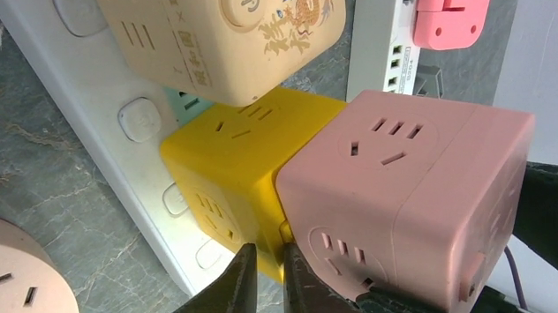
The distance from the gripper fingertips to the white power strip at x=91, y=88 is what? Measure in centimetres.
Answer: 9 cm
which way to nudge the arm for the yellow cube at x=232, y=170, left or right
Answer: Left
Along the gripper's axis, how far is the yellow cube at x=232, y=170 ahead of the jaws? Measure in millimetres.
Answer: 13 mm
